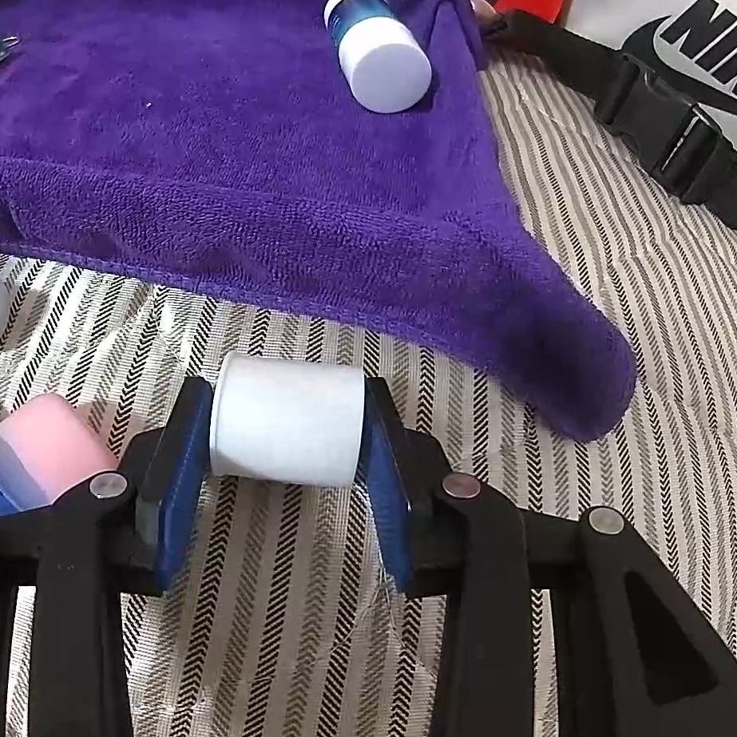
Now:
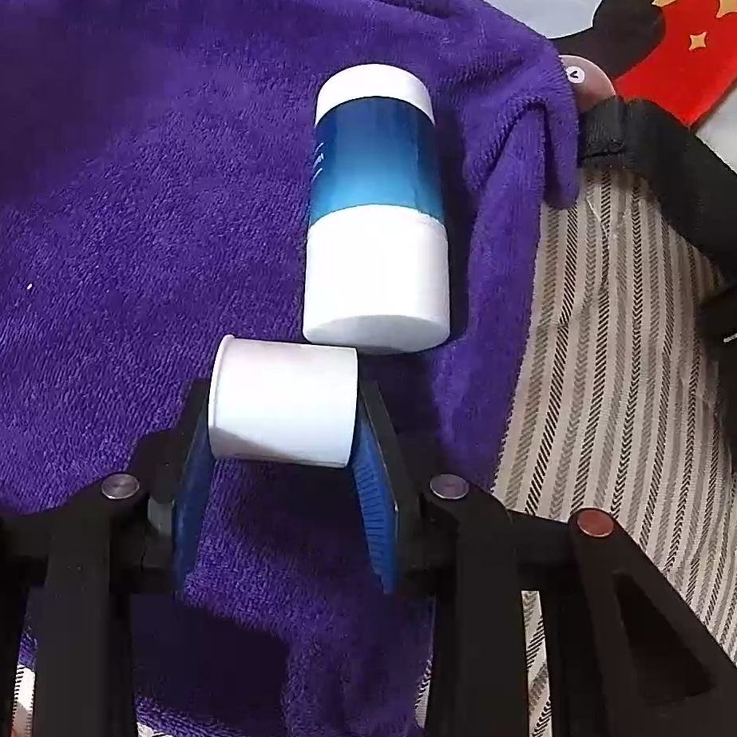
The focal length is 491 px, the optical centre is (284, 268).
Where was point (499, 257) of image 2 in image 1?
[444, 45]
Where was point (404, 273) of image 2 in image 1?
[397, 34]
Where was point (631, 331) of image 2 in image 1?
[547, 120]
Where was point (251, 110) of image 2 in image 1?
[280, 32]
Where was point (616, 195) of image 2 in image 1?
[515, 69]
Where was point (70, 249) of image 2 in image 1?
[177, 87]
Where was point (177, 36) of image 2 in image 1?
[224, 2]
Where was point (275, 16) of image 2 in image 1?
out of view
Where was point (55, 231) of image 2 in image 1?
[163, 82]
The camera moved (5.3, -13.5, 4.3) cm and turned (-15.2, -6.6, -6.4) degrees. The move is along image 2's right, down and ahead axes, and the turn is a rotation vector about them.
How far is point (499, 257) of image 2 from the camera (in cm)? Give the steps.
In image 1: (444, 45)
Lens distortion: too large to triangulate
Depth by eye ≈ 11.2 cm
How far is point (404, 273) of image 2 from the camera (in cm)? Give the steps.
In image 1: (397, 34)
Lens distortion: too large to triangulate
Depth by eye ≈ 10.3 cm
